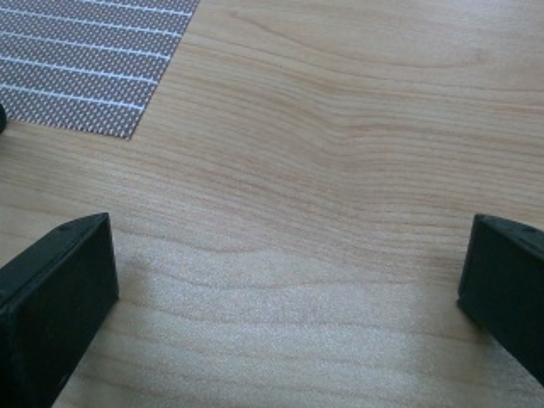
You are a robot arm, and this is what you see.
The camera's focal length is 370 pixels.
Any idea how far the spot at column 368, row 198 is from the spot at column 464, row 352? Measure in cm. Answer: Straight line: 4.7 centimetres.
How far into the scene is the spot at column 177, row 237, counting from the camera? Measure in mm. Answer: Maybe 103 millimetres.
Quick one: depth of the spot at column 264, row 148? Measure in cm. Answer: I'd say 11.8 centimetres.
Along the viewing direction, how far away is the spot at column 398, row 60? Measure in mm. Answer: About 138 millimetres from the camera.
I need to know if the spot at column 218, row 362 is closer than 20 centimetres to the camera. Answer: Yes.
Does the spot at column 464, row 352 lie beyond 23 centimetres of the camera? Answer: No.
